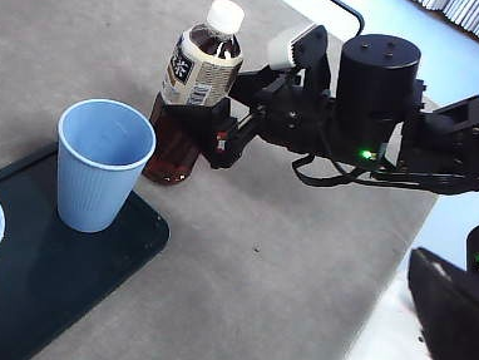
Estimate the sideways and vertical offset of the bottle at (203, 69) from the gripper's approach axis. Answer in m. 0.001 m right, 0.059 m down
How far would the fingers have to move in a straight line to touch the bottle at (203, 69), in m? about 0.410 m
